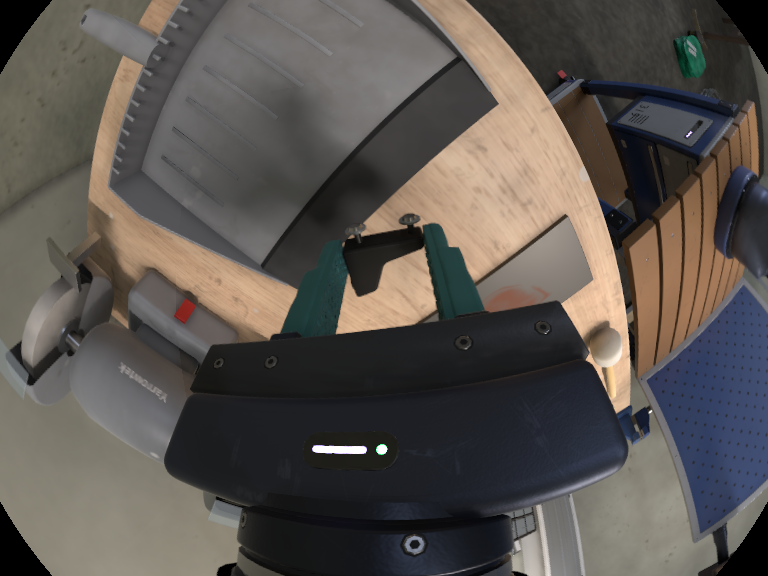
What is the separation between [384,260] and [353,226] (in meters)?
0.025

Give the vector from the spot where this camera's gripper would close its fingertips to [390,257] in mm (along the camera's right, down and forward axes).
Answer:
(4, 7, -6)

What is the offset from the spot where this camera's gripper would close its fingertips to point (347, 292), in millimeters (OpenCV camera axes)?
(-36, 28, 106)

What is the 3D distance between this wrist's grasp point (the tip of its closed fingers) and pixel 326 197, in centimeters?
7.5

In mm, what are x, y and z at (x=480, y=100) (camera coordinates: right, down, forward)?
(68, -132, 146)

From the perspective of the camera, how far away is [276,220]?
0.671 feet

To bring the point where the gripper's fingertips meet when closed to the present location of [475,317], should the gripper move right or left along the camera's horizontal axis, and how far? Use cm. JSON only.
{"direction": "right", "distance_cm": 2.3}

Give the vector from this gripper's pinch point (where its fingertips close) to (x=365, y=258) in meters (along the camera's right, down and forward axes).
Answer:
(-0.010, 0.008, -0.006)

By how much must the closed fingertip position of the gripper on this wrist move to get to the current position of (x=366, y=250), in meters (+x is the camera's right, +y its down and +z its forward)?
(-0.009, 0.004, -0.009)

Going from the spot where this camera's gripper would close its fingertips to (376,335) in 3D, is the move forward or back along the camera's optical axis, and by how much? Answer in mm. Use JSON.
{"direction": "back", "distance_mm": 84}

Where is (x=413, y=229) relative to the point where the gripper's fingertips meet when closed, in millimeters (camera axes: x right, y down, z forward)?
(16, -8, -10)

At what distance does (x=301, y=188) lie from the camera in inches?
7.41

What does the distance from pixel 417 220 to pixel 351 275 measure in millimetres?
49

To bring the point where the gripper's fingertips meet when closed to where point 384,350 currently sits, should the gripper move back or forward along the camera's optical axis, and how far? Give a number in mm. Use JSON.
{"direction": "back", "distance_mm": 88}

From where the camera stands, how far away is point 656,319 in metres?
0.348

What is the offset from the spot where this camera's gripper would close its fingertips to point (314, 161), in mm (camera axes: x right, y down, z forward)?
(-51, -69, 24)

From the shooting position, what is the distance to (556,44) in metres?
0.581

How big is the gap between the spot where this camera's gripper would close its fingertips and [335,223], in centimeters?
7.5

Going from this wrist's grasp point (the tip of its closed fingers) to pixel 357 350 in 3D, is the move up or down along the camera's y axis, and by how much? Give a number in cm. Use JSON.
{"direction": "down", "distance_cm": 3.9}

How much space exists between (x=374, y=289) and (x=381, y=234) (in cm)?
3.3
